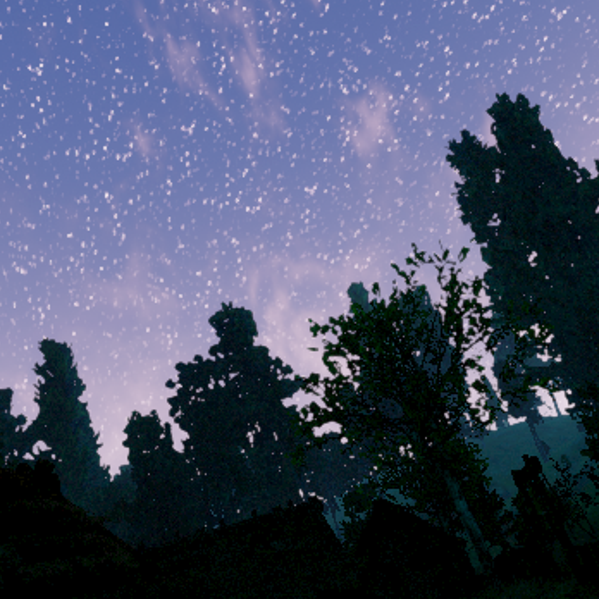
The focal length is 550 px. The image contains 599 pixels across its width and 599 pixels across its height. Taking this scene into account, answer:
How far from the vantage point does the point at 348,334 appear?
26.9 meters

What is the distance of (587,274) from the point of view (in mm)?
76522

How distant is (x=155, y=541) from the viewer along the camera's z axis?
77.8 m

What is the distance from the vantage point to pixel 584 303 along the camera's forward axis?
7502cm

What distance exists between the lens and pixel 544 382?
27887 mm
